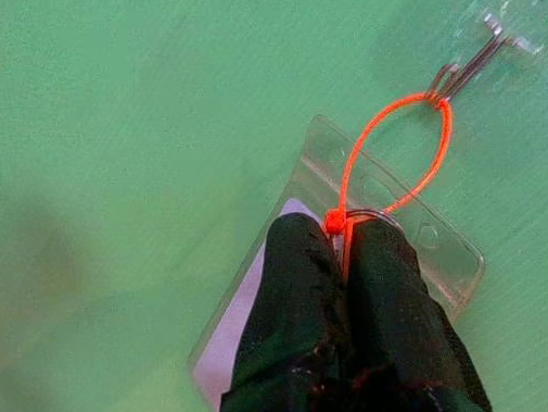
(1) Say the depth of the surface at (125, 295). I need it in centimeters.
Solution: It's roughly 16.6 cm from the lens.
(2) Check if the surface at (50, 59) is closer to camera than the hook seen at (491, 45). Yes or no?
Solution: No
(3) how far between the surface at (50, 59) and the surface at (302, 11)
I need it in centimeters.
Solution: ~10.6 cm
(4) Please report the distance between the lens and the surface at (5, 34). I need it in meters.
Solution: 0.182 m.
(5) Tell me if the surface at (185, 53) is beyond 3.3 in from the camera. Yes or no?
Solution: Yes
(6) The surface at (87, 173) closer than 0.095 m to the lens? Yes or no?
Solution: No
